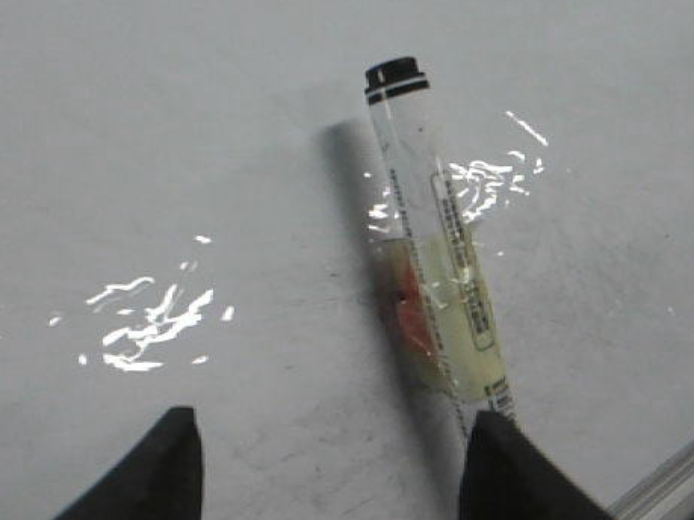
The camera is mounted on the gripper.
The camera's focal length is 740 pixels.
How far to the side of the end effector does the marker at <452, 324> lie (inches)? right by 1.2
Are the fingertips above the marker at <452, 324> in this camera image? no
